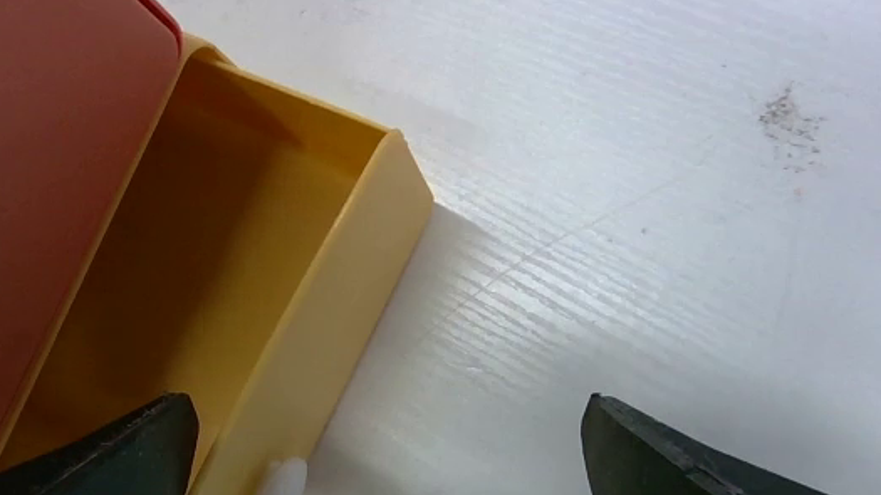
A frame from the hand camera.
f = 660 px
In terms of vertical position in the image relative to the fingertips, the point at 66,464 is further down.
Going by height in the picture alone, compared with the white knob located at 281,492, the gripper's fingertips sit higher.
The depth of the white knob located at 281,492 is 0.173 m.
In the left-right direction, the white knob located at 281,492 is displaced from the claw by 0.027 m to the left.
